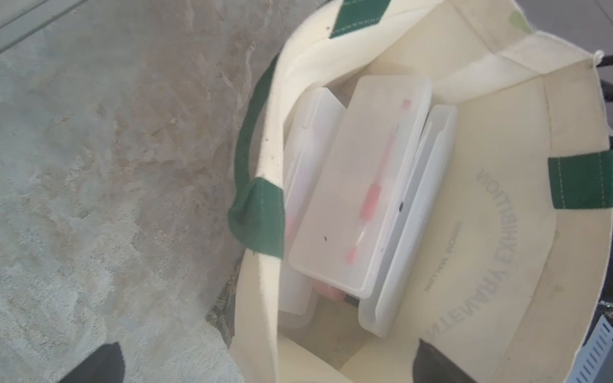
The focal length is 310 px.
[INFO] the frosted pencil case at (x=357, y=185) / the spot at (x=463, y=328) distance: 5.3 in.
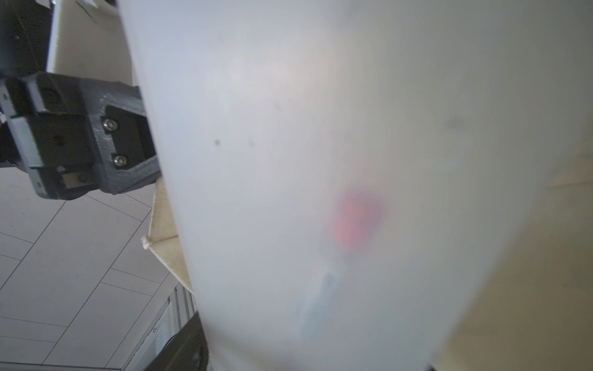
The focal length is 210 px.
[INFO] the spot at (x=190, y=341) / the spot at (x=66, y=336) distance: 27.9 in.
